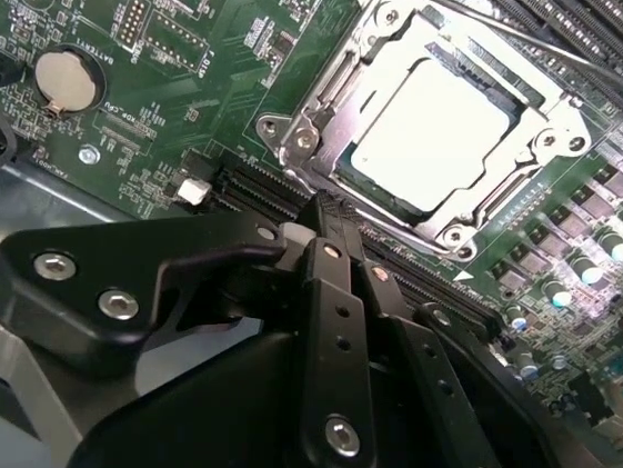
1. Can you tell how far the round silver battery at <62, 80> is from the camera?
~14.5 cm
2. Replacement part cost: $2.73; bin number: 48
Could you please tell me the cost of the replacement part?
The replacement part costs $2.73.
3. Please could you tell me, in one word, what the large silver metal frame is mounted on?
Motherboard
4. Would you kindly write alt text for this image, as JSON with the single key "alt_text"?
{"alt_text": "A black mechanical gripper in front of a green computer board with a metal-framed processor."}
5. Which of the two, the point at <269, 388> or the cpu cover at <317, 118>, is further from the camera?
the cpu cover at <317, 118>
6. How far are the round silver battery at <62, 80> and the cpu cover at <317, 118> from each other?
~8.6 cm
7. Work out how far the point at <575, 292> is from the point at <514, 122>.
~8.9 cm
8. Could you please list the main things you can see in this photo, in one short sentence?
I can see a green circuit board with a processor socket, a round coin battery, memory slots, capacitors and a black gripper.
